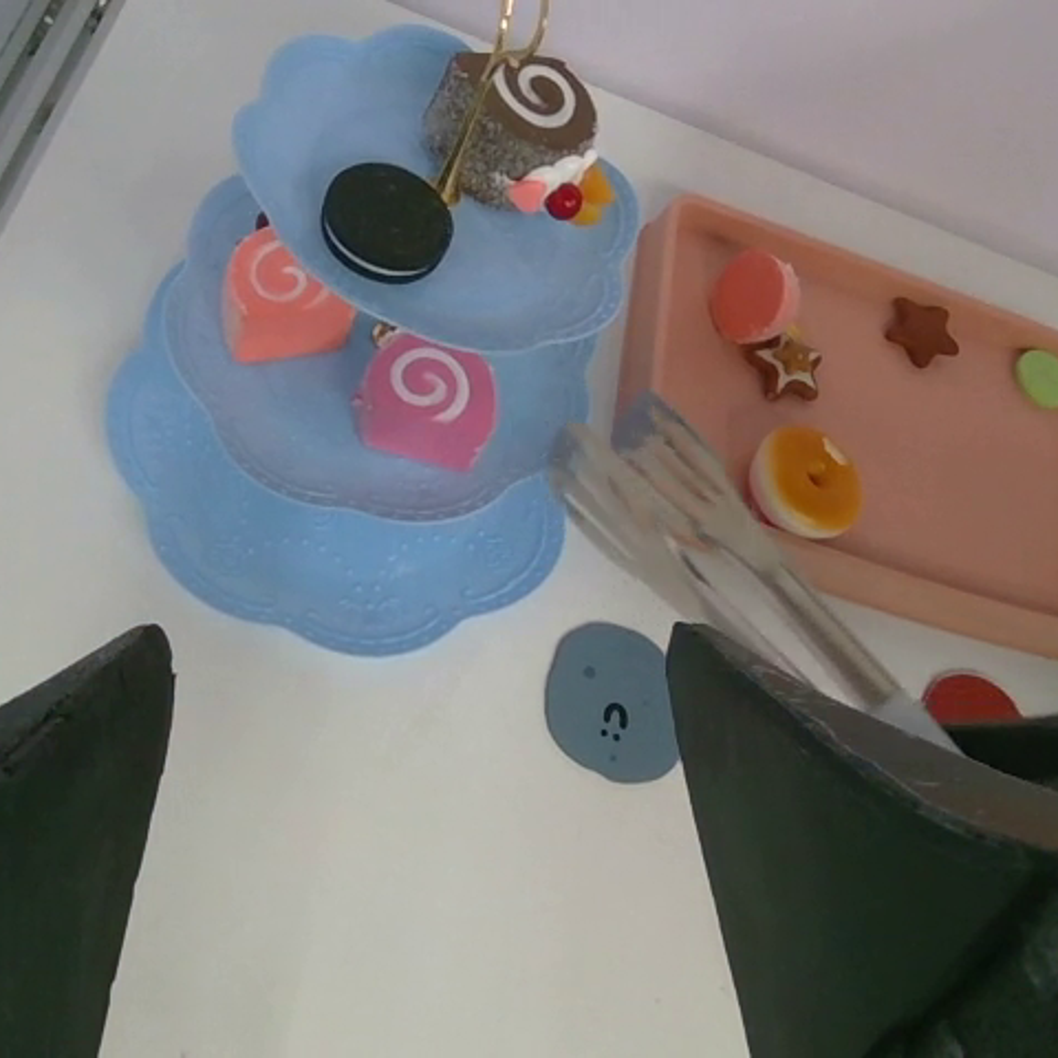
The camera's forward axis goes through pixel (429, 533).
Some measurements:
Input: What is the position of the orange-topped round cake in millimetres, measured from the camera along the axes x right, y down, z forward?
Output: (216, -33, 543)
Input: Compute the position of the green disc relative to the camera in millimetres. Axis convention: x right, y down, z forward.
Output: (431, -106, 656)
